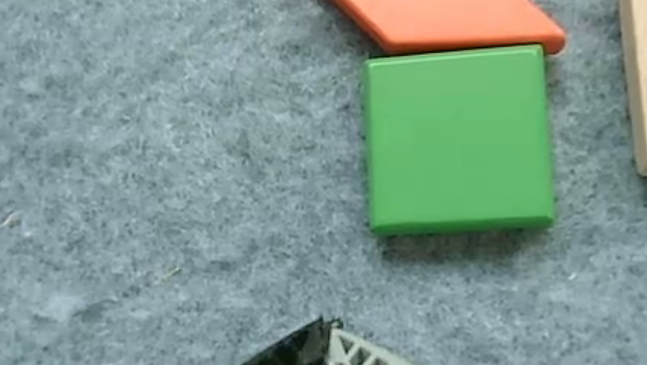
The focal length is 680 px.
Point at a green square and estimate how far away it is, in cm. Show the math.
Pixel: (458, 134)
Opposite edges: (368, 145), (549, 135)
Apparent size = √((549 − 368)² + (145 − 135)²) = 181 px
Real size ≈ 3.4 cm
Depth = focal length × real size ÷ apparent size = 680 × 3.4 ÷ 181 = 12.8 cm
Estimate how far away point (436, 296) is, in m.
0.14
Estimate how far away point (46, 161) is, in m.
0.15
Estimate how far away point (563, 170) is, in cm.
13.6
